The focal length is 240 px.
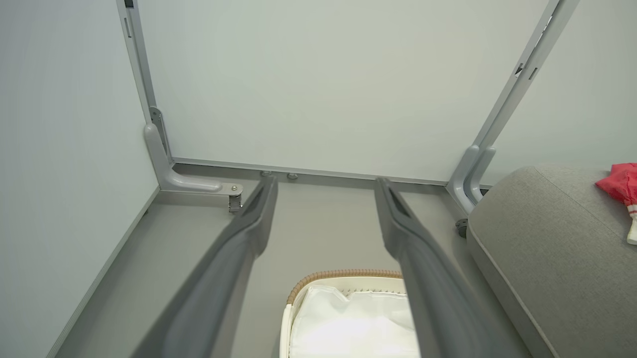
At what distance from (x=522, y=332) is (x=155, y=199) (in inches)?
37.89

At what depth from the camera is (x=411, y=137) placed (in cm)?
74.7

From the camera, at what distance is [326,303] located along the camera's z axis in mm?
445

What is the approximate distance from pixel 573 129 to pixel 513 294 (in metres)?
0.659

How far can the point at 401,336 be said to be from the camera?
1.510ft

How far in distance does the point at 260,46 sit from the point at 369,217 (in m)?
0.570

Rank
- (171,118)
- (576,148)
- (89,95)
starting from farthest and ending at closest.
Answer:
(576,148) > (171,118) > (89,95)

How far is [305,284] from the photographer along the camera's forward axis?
409 mm

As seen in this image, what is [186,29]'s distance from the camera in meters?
0.531

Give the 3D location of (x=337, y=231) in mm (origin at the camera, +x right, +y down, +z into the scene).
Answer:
(54, 175, 702)

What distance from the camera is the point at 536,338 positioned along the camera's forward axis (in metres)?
0.442

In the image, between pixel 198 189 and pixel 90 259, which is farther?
pixel 198 189

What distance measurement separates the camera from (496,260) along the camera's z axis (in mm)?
543

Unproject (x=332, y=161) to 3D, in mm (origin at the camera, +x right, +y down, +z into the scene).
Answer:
(45, -30, 776)

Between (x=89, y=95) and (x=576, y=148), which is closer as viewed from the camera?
(x=89, y=95)

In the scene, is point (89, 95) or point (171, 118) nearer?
point (89, 95)

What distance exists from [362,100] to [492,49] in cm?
35.8

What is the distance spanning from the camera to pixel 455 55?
614 mm

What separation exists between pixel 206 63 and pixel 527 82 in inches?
34.55

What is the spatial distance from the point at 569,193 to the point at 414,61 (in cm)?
43.7

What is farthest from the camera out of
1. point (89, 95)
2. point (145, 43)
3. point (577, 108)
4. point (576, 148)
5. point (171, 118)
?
point (576, 148)

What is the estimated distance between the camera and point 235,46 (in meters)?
0.562

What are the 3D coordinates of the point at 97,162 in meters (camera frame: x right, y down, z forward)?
(-0.378, -0.014, 0.397)
